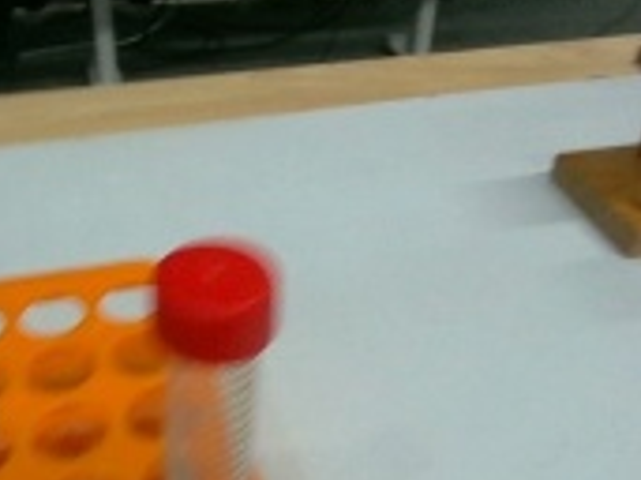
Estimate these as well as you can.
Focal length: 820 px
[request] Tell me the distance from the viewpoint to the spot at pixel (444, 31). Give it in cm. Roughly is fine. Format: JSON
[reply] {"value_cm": 223}
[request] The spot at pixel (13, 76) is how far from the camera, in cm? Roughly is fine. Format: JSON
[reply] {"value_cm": 186}
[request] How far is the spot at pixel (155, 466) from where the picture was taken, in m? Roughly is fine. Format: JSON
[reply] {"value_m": 0.19}
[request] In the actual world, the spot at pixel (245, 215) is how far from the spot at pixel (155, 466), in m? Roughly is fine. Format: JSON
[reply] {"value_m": 0.18}
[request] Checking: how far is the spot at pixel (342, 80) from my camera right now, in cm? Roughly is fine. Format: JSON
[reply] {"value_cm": 53}
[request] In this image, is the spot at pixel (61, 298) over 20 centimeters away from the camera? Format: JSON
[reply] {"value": true}
